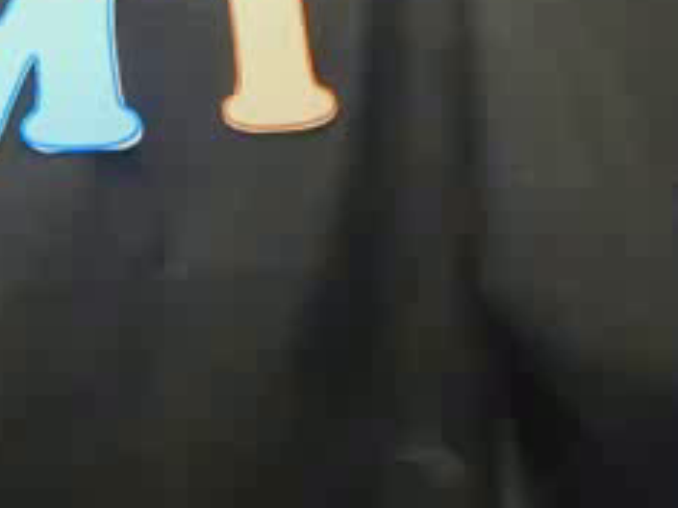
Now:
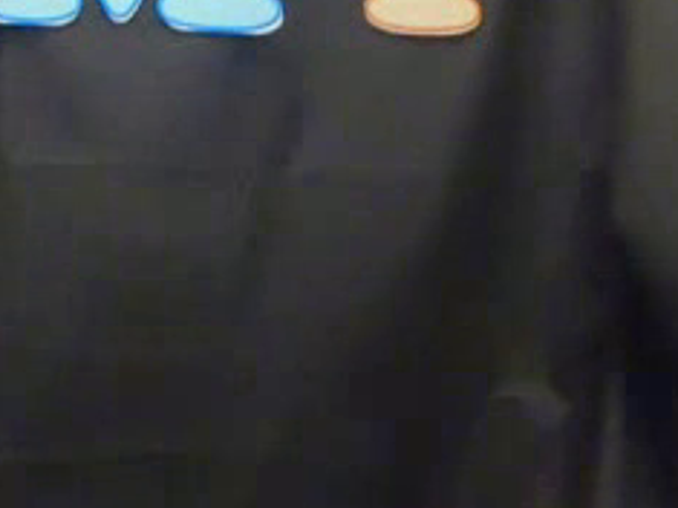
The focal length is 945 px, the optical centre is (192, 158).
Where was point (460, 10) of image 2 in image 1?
[316, 103]
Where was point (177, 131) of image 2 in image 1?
[50, 248]
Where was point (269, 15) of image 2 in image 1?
[129, 129]
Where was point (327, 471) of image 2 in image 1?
out of view
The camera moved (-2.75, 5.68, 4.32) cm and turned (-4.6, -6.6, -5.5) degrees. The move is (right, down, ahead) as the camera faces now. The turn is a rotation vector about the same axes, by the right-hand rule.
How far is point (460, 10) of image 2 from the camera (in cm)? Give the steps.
Match in image 1: (316, 103)
Lens distortion: too large to triangulate
Depth by eye ~ 118.4 cm
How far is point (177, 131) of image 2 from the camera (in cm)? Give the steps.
Match in image 1: (50, 248)
Lens distortion: too large to triangulate
Depth by eye ~ 110.4 cm
